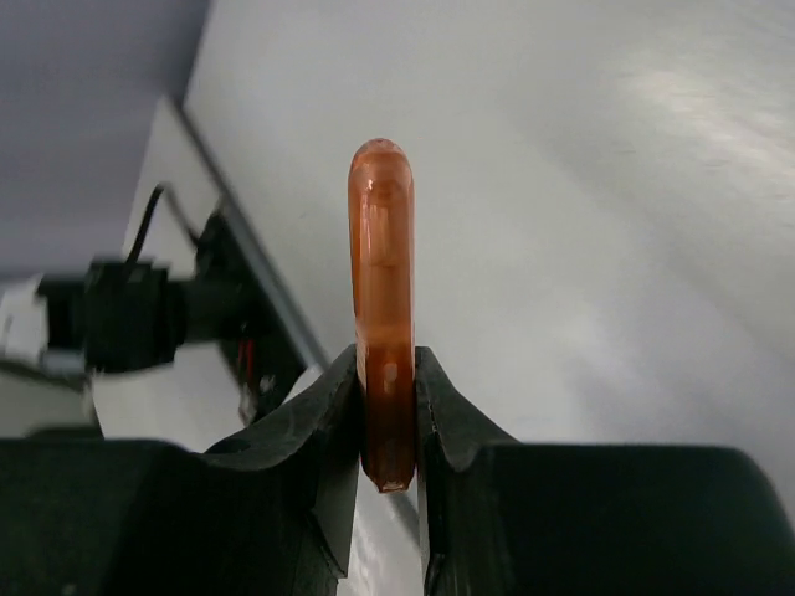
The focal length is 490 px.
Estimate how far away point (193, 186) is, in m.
0.506
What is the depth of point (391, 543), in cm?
33.0
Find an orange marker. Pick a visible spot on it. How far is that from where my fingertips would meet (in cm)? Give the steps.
Where the fingertips would meet: at (389, 357), depth ≈ 14.9 cm
Orange marker: at (379, 179), depth ≈ 9.5 cm
Ahead = object depth - fingertip depth = 9.5 - 14.9 = -5.4 cm
Right of the fingertips ≈ 0.0 cm
Down from the fingertips ≈ -4.1 cm
Straight-line distance = sqrt(ahead^2 + right^2 + down^2) = sqrt((-5.4)^2 + 0.0^2 + (-4.1)^2) = 6.8 cm
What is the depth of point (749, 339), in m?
0.180
